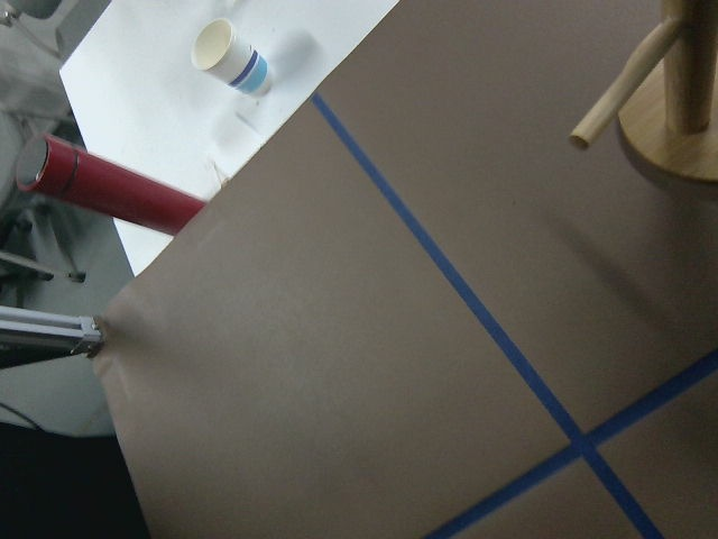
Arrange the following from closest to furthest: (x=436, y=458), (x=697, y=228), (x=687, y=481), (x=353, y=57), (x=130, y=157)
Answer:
(x=687, y=481), (x=697, y=228), (x=436, y=458), (x=353, y=57), (x=130, y=157)

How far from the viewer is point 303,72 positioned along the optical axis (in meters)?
0.680

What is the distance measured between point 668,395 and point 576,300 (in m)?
0.079

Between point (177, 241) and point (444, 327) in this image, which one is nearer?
point (444, 327)

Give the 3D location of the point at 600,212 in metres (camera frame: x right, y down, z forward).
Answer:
(0.165, -0.041, 0.358)

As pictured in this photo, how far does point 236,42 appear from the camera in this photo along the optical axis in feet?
2.103

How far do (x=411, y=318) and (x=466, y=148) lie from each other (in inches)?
5.65

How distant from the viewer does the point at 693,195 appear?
0.331 m

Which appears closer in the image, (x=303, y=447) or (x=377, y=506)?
(x=377, y=506)

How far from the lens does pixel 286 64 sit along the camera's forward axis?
2.295 ft

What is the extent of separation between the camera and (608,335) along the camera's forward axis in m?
0.339

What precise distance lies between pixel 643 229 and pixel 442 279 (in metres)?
0.142

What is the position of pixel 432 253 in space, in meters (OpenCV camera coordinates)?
(0.058, -0.015, 0.416)

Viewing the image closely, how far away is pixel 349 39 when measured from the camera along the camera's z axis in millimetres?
650

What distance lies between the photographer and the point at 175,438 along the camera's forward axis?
51.8cm

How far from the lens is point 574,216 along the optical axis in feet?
1.200

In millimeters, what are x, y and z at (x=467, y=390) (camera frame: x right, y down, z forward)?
(78, 85, 379)

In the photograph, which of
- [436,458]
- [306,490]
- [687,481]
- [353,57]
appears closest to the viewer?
[687,481]

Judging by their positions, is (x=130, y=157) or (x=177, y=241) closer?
(x=177, y=241)

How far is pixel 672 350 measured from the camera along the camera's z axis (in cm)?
31.9

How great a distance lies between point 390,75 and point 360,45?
0.055m

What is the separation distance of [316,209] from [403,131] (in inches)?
4.16

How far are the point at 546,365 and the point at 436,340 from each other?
8.2cm
